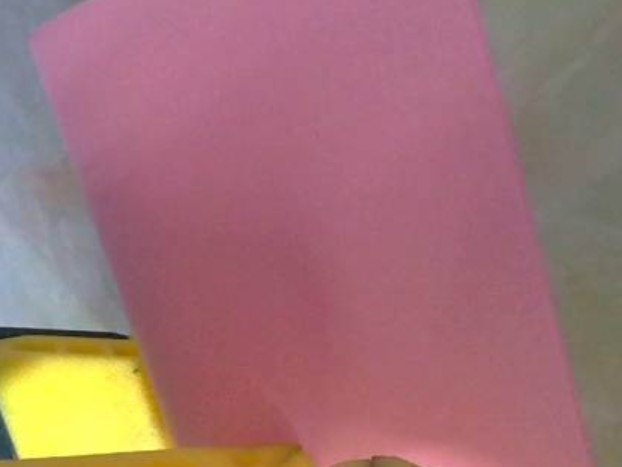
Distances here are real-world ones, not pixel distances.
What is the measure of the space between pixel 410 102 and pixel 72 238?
0.499 ft

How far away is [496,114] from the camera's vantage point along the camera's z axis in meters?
0.08

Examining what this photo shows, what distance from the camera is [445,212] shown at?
3.57 inches

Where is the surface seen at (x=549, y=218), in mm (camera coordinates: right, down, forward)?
(33, -2, 78)

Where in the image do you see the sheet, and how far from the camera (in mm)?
(314,198), 110 mm

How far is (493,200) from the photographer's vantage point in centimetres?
8.4

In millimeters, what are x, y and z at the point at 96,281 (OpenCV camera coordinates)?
(-71, 16, 201)

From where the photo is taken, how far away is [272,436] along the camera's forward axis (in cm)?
13.4

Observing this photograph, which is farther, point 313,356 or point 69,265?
point 69,265

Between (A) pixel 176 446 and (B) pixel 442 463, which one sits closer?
(B) pixel 442 463

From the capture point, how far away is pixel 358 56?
0.10m

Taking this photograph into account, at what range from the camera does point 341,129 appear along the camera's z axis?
102 mm

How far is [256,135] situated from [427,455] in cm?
7.0

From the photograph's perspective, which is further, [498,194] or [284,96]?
[284,96]

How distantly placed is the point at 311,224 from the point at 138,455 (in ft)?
0.16

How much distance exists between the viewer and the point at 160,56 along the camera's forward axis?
0.437ft

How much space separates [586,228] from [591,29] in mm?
25

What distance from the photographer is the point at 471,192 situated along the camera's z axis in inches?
3.40
